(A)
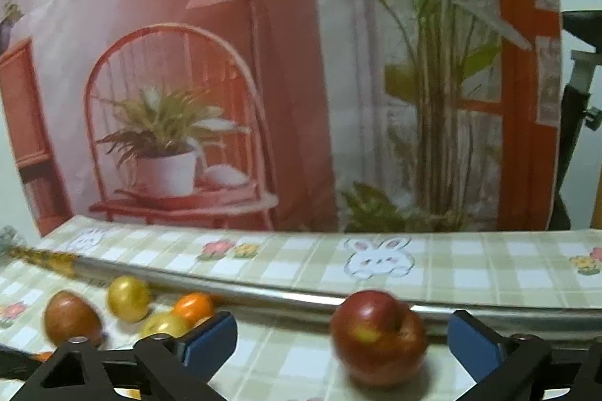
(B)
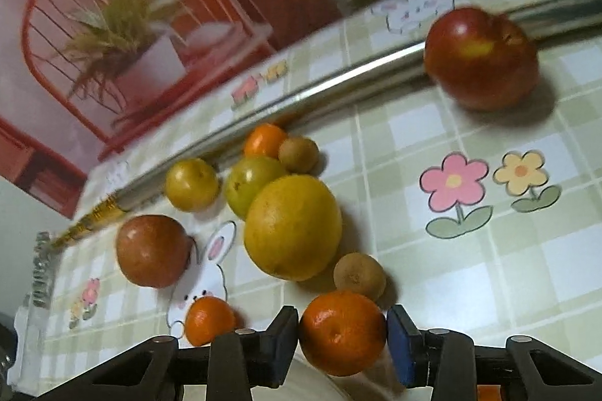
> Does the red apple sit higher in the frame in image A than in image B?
no
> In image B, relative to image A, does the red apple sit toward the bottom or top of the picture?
top
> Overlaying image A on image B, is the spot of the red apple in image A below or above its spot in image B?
below
